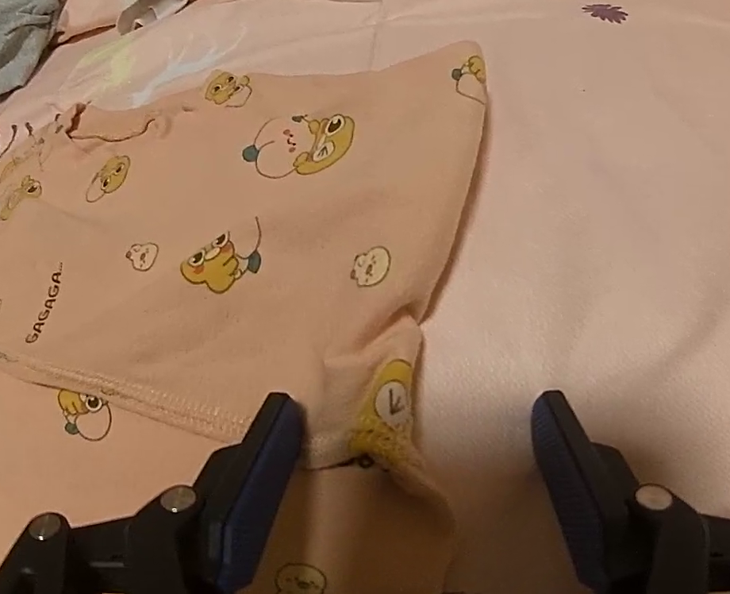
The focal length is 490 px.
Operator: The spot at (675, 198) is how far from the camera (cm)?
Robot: Approx. 13.2 centimeters.
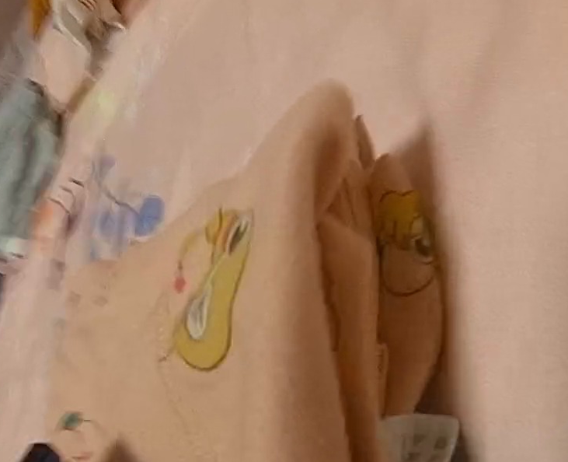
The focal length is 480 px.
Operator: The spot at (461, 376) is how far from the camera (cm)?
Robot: Approx. 9.8 centimeters.
